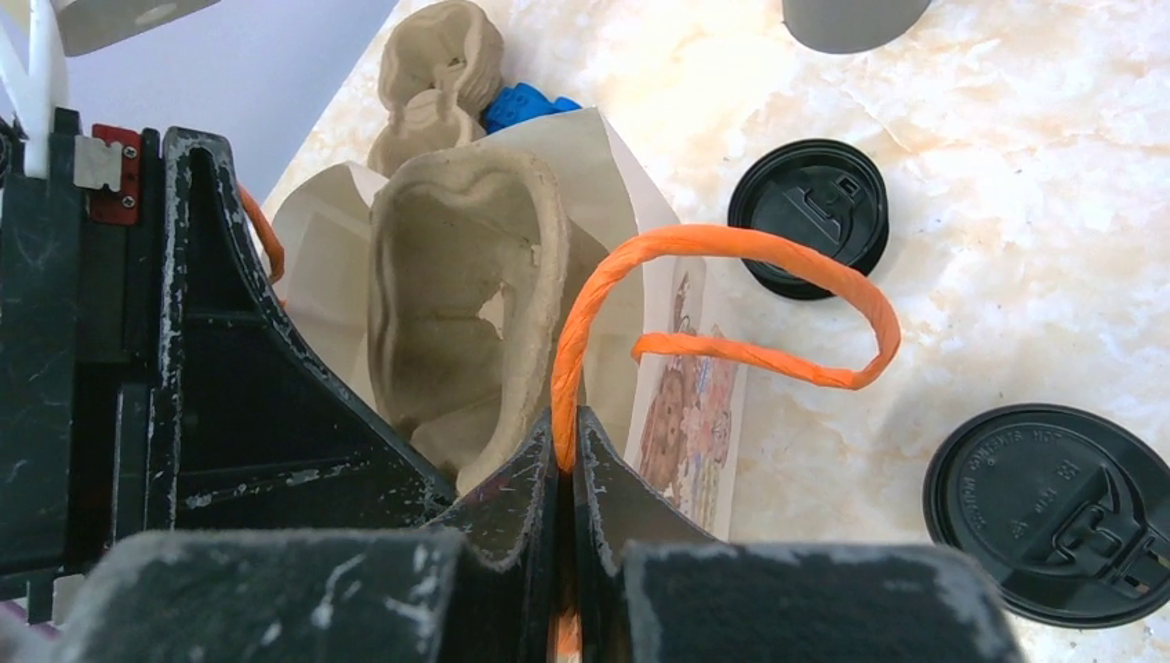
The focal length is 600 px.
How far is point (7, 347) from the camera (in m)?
0.098
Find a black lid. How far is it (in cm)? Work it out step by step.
Pixel: (1046, 491)
Opposite edges: (1046, 405), (1046, 622)
Span in the image = 622 − 405 = 217 px
Real span ≈ 8.6 cm
Depth = focal length × real span / span in the image = 600 × 8.6 / 217 = 23.8 cm
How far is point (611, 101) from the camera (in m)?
0.512
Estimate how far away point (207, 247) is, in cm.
12.2
